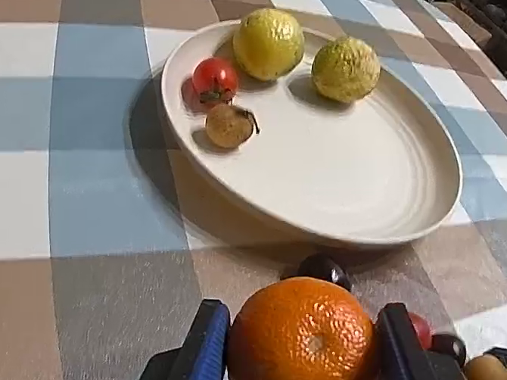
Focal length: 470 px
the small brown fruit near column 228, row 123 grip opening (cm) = 3
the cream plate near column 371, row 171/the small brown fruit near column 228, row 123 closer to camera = small brown fruit
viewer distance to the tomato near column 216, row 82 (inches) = 12
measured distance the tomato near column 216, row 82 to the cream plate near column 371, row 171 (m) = 0.13
